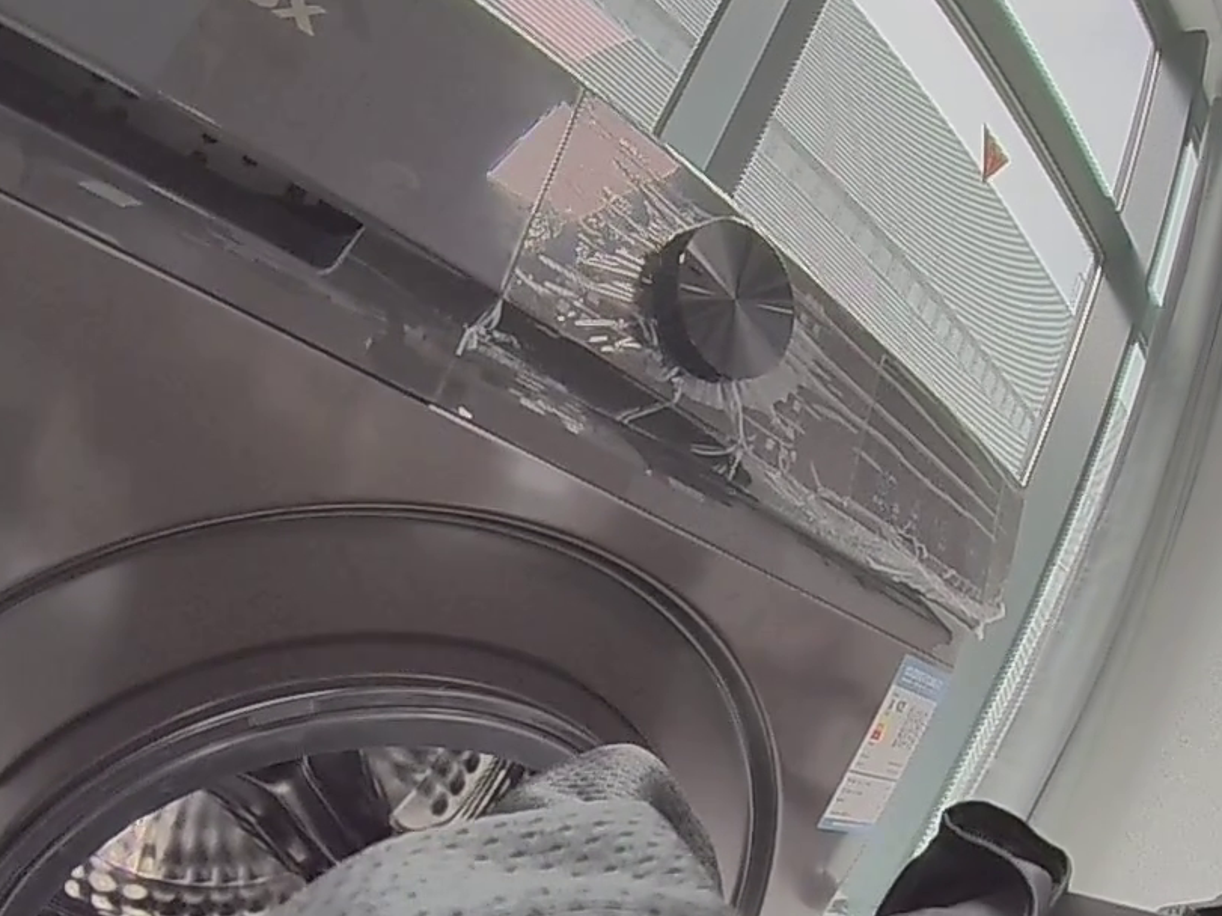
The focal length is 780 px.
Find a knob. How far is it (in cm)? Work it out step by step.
Location: (716, 290)
Edge pixels: (694, 227), (747, 378)
Size in the image = sqrt((747 - 694)^2 + (378 - 227)^2) = 160 px
True size: about 5.7 cm
Distance = focal length * true size / size in the image = 780 * 5.7 / 160 = 27.8 cm
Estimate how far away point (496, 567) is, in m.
0.27
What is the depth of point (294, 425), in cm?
22.3
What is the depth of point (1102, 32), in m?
1.69
